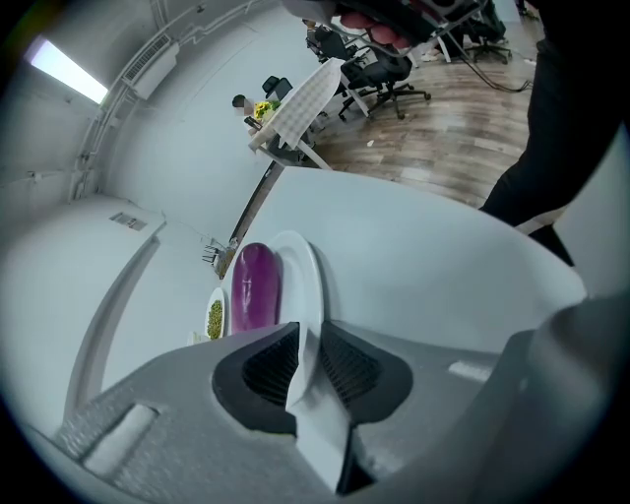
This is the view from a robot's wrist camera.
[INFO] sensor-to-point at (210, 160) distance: 2.3 m.
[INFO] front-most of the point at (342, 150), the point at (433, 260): The point at (433, 260).
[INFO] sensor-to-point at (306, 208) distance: 0.2 m.
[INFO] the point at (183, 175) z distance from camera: 2.1 m.
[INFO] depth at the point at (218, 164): 2.4 m.
